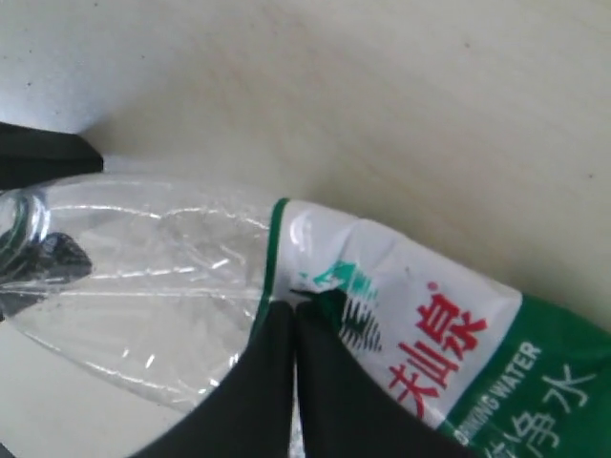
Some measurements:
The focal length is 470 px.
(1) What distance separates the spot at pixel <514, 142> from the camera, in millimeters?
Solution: Roughly 94 mm
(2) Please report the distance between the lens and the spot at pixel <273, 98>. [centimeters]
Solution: Roughly 11.4 cm
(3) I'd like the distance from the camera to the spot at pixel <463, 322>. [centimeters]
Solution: Roughly 9.9 cm
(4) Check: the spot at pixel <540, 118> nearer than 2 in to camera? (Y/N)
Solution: N
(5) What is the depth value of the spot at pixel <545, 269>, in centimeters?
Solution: Roughly 10.0 cm
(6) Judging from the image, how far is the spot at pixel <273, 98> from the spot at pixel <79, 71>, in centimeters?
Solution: Roughly 6.3 cm
